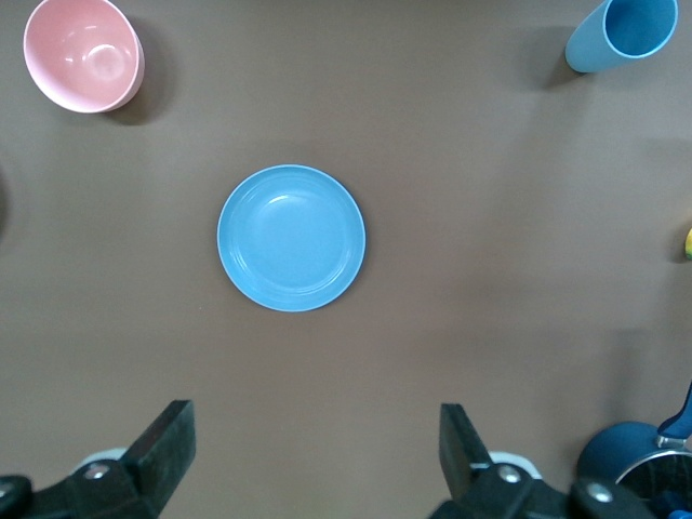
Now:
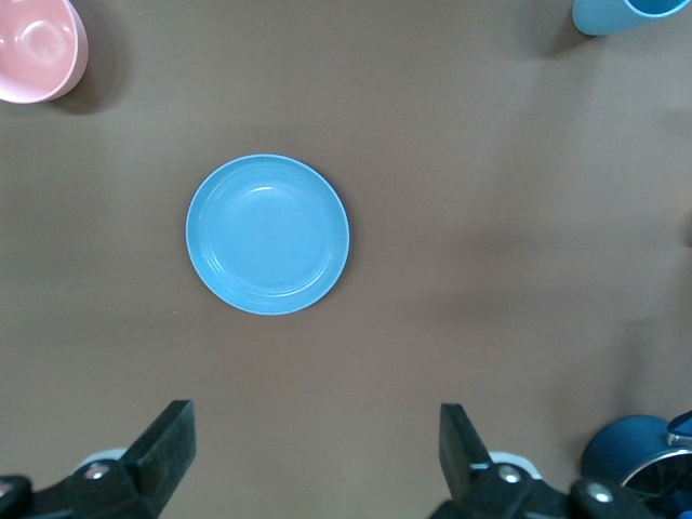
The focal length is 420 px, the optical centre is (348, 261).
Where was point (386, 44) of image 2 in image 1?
[403, 74]
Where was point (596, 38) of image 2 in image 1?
[586, 75]
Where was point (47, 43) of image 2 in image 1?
[108, 63]
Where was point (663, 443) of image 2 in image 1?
[653, 445]
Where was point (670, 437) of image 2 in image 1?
[660, 439]
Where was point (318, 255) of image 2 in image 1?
[335, 258]
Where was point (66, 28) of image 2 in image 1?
[127, 51]
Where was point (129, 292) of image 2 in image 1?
[159, 287]
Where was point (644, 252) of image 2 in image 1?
[633, 266]
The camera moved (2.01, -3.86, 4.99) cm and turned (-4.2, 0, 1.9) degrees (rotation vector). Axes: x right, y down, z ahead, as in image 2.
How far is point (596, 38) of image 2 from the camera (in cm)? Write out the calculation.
In image 1: (586, 75)
Lens distortion: small
Without the rotation = (586, 75) rotated by (4.2, 0, -1.9) degrees = (588, 29)
Disparity in y = 29 - 38 = -9 px, too small to triangulate
Depth by eye ≈ 47.8 cm
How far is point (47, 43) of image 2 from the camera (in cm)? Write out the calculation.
In image 1: (108, 63)
Lens distortion: small
Without the rotation = (108, 63) rotated by (4.2, 0, -1.9) degrees = (92, 32)
Disparity in x = 92 - 47 = 45 px
Pixels from centre = 92 - 348 = -256 px
Depth = (focal length × move right - pixels from centre × move ahead) / disparity = (420 × 2.01 - (-256) × 4.99) / 45 = (844.2 - (-1277.44)) / 45 = 2121.64 / 45 = 47.1 cm
